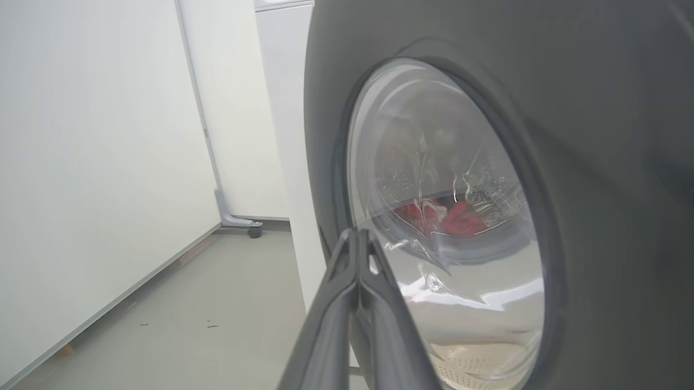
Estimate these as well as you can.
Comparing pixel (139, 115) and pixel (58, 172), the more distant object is pixel (139, 115).
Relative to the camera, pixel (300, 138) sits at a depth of 16.2 inches.
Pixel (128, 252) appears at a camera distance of 32.9 inches.
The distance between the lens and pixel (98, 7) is 27.2 inches.
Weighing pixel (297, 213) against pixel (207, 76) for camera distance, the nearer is pixel (297, 213).
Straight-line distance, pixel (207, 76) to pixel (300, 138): 31.7 inches.
